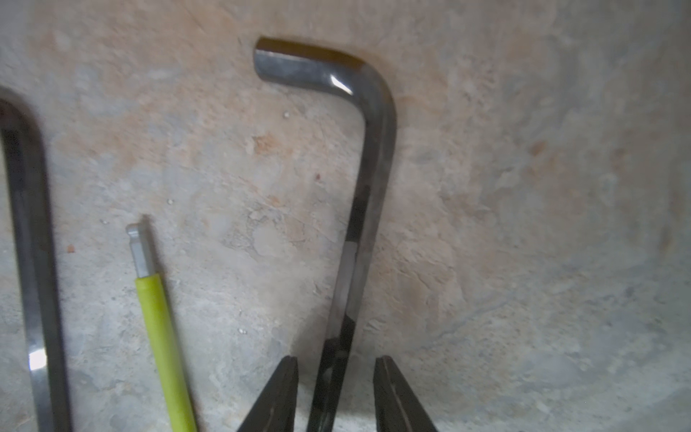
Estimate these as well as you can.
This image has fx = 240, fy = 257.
Relative to my fingers, the hex key at [289, 63] is on my left.
The picture puts the hex key at [289, 63] at a depth of 7.7 cm.
